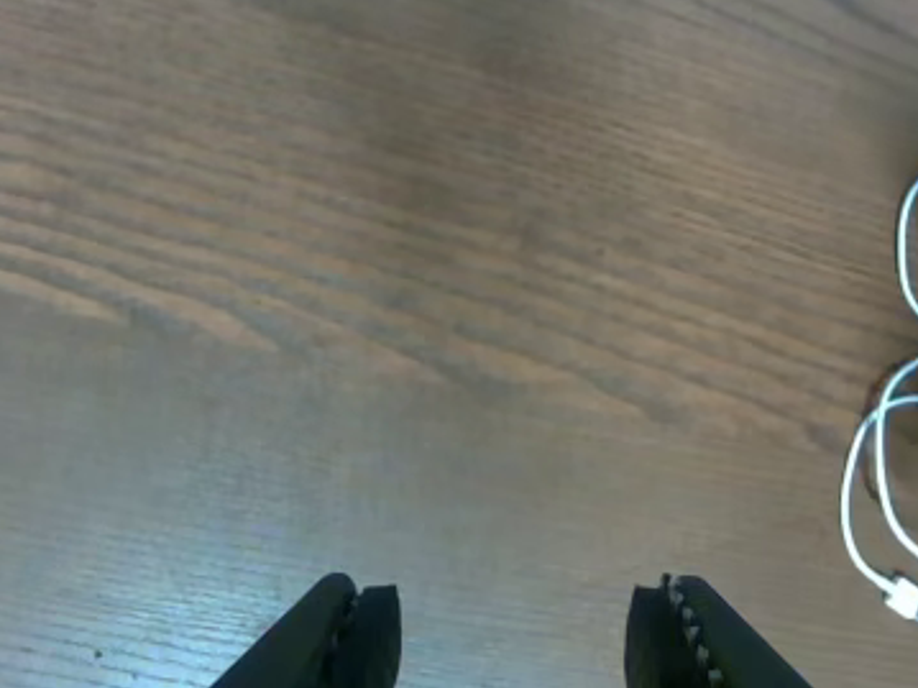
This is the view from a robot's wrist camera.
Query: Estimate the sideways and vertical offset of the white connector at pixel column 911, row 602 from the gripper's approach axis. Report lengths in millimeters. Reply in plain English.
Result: Aligning the claw with the white connector at pixel column 911, row 602 in gripper coordinates takes 188 millimeters to the right and 213 millimeters down.
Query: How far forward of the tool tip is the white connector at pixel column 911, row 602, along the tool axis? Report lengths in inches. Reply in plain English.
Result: Along where the gripper points, the separation between its tips and the white connector at pixel column 911, row 602 is 8.8 inches.
